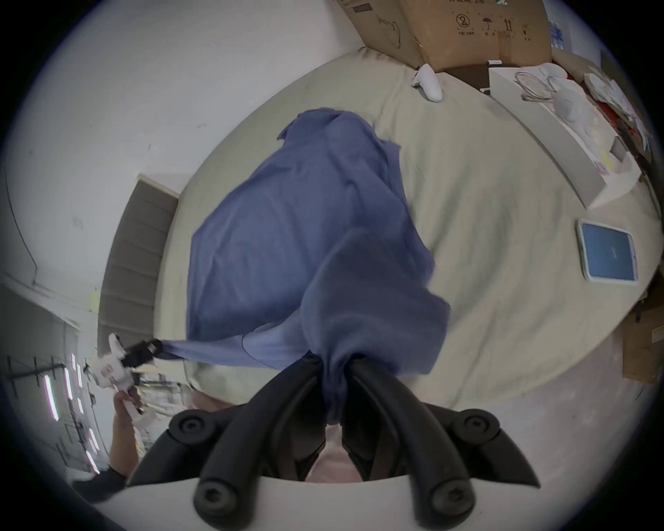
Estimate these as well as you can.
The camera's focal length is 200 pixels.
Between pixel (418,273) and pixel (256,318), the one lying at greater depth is pixel (256,318).
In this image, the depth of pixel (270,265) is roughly 31.6 centimeters.
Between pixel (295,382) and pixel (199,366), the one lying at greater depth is pixel (199,366).
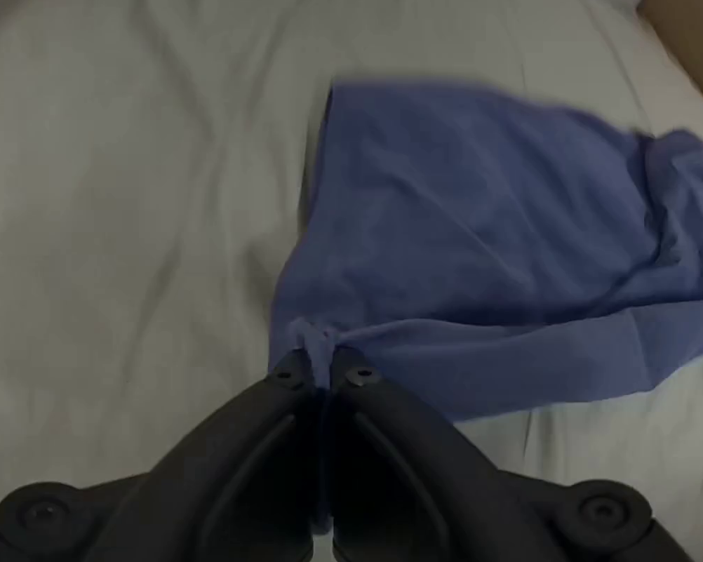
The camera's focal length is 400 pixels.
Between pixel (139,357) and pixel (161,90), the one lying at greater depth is pixel (161,90).
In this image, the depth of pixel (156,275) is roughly 22.7 centimeters.
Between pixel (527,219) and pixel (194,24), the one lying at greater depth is pixel (194,24).
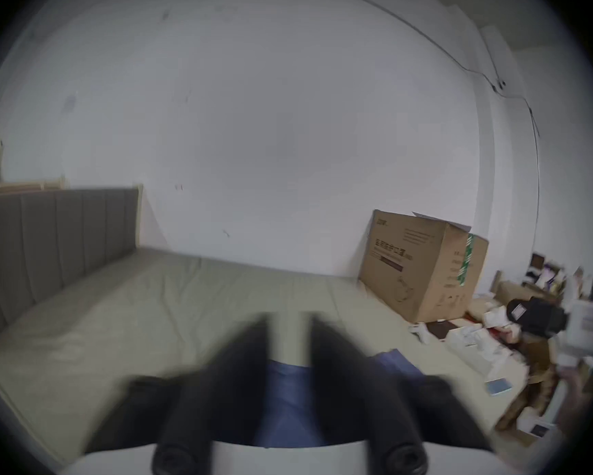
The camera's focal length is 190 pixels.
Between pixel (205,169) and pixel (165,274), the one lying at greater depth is pixel (205,169).
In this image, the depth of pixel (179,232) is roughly 103.8 centimeters.
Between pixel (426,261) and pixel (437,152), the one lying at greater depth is pixel (437,152).
